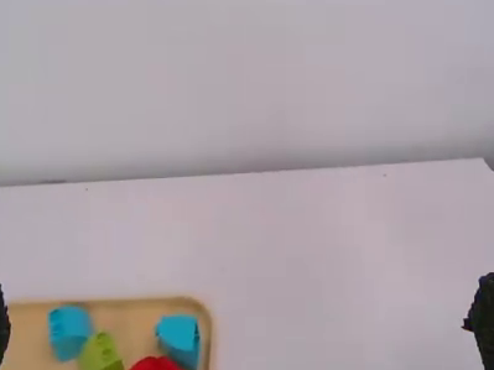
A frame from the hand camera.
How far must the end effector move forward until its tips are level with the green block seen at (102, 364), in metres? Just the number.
0.178
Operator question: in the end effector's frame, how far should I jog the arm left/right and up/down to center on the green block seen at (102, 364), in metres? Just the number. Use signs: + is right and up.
[-0.103, -0.248]
